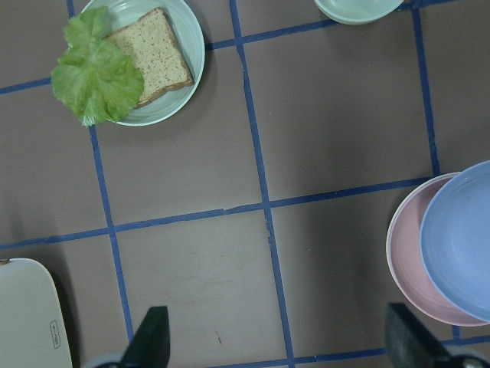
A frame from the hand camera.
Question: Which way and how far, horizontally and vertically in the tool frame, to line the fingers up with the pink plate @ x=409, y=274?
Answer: right by 21.3 cm and down by 10.5 cm

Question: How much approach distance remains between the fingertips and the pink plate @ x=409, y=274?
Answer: 33.1 cm

